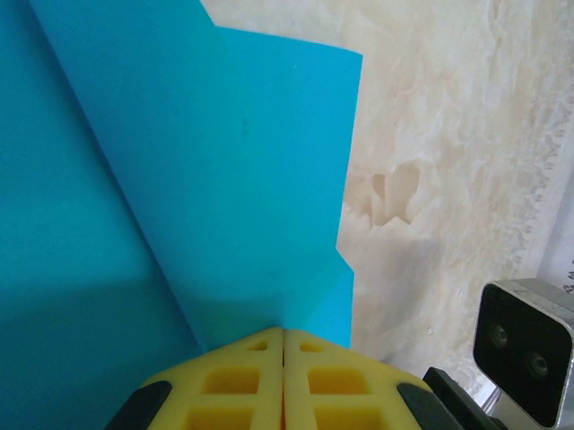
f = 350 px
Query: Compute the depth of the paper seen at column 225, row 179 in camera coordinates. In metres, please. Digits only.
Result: 0.068
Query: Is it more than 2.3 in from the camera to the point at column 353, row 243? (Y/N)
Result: Y
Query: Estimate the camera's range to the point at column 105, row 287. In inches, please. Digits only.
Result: 2.5
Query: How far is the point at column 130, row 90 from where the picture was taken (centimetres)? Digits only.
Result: 5.4
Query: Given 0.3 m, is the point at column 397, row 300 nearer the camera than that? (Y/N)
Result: Y
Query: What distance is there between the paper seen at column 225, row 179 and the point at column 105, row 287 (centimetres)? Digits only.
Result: 2.9
